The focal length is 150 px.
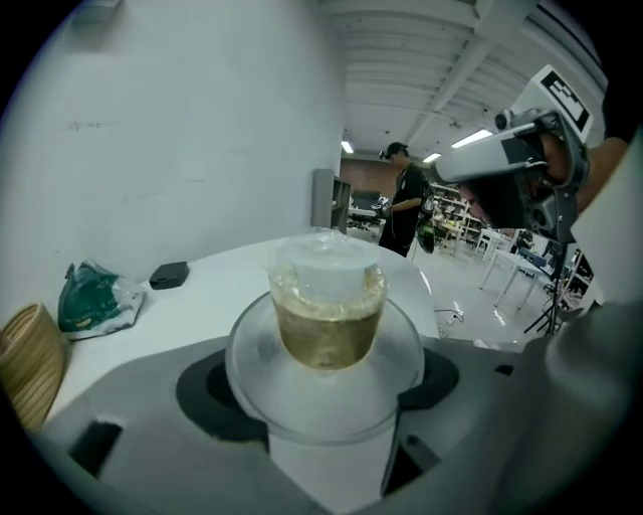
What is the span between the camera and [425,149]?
3516 mm

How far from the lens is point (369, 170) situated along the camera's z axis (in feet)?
14.444

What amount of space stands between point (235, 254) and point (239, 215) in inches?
7.45

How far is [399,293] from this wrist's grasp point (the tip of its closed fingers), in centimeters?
20.8

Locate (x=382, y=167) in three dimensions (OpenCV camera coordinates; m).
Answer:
(1.961, -2.867, 4.276)

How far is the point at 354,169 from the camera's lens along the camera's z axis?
4489 mm

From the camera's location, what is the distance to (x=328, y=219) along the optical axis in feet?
3.598

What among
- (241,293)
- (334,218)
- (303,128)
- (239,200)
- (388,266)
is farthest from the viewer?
(334,218)

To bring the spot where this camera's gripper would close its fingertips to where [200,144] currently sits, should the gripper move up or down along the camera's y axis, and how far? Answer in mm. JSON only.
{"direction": "up", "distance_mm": 337}

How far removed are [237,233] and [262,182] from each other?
0.759 ft

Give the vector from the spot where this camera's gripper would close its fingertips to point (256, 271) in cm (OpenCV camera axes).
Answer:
(-14.3, -2.3, 19.5)

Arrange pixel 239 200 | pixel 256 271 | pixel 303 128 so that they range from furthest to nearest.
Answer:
pixel 303 128
pixel 239 200
pixel 256 271

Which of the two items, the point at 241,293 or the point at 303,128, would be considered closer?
the point at 241,293

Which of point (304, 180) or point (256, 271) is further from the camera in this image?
point (304, 180)

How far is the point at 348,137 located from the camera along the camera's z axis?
3.860 meters

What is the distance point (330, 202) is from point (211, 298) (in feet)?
3.184

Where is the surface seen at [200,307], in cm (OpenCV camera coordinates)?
(-19.0, 8.0, 19.6)

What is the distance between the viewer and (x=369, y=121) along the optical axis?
275.3 cm

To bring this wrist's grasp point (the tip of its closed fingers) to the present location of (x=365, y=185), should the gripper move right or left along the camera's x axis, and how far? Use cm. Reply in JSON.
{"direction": "right", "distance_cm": 143.9}

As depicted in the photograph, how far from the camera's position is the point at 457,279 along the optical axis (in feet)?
7.140

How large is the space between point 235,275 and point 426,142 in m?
5.309

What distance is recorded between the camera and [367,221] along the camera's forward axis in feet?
13.532

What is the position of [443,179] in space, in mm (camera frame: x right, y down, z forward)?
(102, -65, 99)

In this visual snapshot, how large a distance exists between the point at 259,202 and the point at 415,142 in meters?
5.076

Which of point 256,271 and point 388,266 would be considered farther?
point 388,266

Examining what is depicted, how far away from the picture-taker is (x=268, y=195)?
1.984 ft

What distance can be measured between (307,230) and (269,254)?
78.1 centimetres
